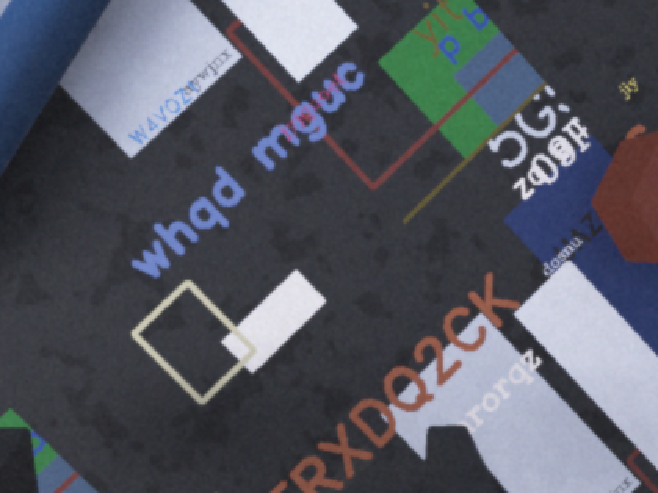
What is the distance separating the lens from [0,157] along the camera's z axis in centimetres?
13.2

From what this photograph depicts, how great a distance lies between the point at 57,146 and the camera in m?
0.144

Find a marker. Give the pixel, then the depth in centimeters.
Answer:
(10, 82), 12.7 centimeters

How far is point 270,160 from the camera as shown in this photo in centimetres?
15.2

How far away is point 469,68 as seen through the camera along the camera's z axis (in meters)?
0.160

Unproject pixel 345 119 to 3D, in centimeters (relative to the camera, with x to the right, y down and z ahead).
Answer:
(0.4, -3.2, 15.5)

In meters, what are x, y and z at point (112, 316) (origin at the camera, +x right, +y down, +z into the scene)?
(-0.052, 0.017, 0.146)

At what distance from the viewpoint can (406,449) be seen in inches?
6.22

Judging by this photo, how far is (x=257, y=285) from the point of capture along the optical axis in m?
0.152

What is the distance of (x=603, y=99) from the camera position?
0.545 ft

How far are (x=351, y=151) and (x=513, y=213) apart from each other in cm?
4.5

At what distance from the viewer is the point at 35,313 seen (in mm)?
144
